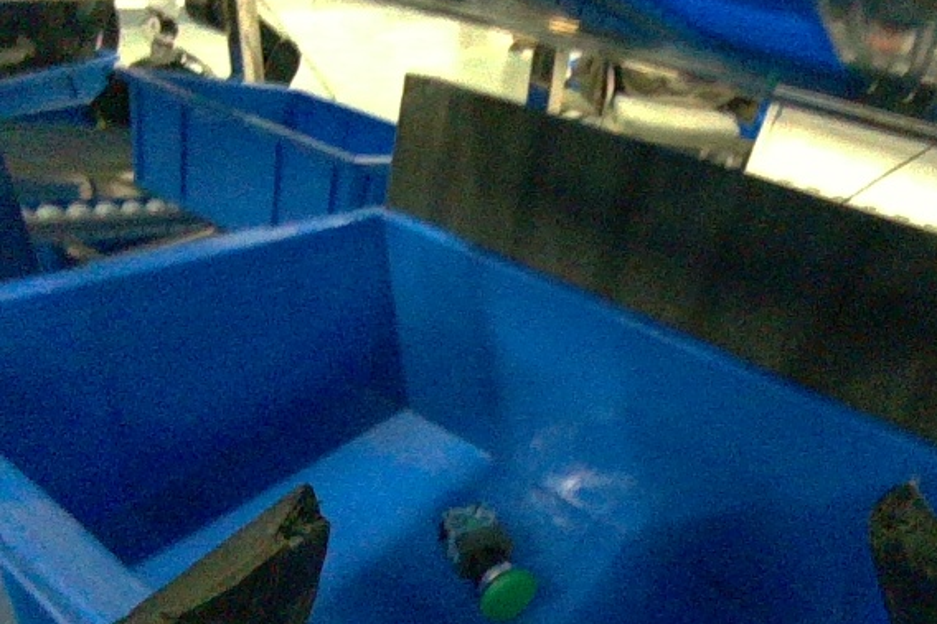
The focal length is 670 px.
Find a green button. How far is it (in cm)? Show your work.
Position in the image: (515, 586)
Edge pixels: (487, 616), (530, 573)
Size in pixels = √((530 - 487)² + (616 - 573)²) = 61 px
Real size ≈ 3.7 cm
Distance from the camera = focal length · real size / size in pixels = 670 · 3.7 / 61 = 40.6 cm
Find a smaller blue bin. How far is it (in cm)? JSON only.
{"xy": [203, 132], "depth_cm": 88.5}
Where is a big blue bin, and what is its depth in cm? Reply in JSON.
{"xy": [683, 496], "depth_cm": 46.8}
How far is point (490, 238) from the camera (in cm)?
50.9
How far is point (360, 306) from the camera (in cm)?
54.8
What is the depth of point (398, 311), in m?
0.558
